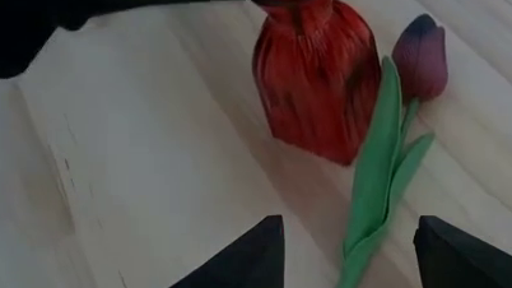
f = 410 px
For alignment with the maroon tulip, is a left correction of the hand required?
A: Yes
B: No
B: No
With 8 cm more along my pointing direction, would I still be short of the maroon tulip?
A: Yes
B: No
A: Yes
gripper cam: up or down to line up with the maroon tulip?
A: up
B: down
A: up
